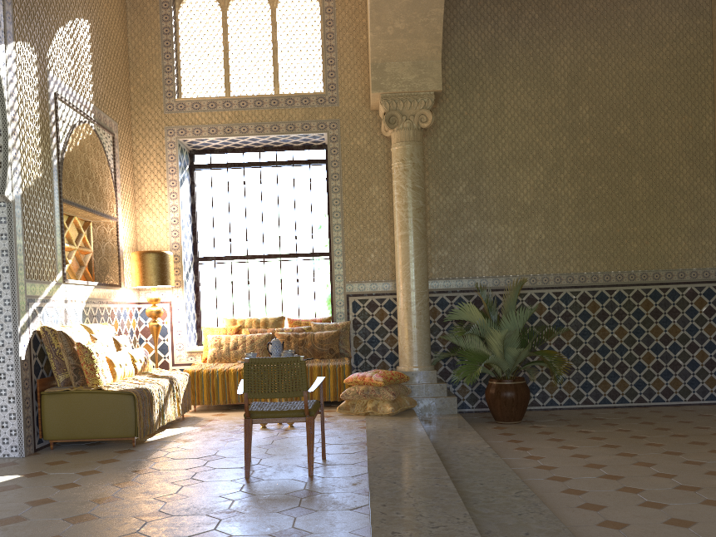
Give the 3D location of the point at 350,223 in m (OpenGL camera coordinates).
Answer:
(-0.14, 0.84, -13.90)

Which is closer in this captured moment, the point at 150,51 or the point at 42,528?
the point at 42,528

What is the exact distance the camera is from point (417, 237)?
1296 centimetres

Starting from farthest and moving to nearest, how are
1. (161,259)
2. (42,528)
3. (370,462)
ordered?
(161,259)
(370,462)
(42,528)

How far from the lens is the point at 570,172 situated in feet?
45.7

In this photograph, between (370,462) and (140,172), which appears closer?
(370,462)

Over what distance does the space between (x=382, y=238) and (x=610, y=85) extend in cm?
508

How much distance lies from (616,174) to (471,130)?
280 cm

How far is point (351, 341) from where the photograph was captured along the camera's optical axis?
13768 mm

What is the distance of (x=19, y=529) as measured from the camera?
5.68 metres

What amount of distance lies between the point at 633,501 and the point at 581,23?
9.77m

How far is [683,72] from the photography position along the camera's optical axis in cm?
1403

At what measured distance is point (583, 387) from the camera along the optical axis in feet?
45.0

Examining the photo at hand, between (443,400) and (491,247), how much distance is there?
3.17 meters

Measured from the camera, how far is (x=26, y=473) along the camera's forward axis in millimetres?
7804

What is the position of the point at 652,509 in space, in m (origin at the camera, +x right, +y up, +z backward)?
(2.82, -2.31, -6.95)

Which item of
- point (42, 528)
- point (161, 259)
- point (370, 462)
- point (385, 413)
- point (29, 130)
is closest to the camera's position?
point (42, 528)

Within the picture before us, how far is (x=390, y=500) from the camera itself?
619 cm

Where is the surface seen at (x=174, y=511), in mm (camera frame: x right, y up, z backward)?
(-1553, -2052, -6054)

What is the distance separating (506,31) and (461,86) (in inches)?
51.7

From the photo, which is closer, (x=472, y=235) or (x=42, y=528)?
(x=42, y=528)

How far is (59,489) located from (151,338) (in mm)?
6893

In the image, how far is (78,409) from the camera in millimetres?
9113
